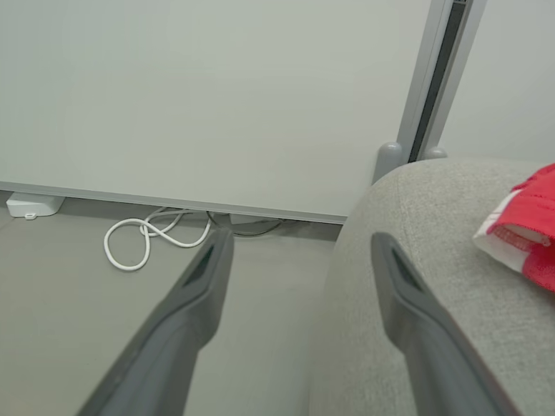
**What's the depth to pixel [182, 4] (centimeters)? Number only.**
52.0

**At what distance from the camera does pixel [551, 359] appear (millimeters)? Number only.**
126

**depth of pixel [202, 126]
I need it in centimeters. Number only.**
62.1

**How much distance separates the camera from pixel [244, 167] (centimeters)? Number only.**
65.4

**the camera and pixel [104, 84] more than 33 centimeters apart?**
Yes.

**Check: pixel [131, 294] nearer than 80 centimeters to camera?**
Yes.

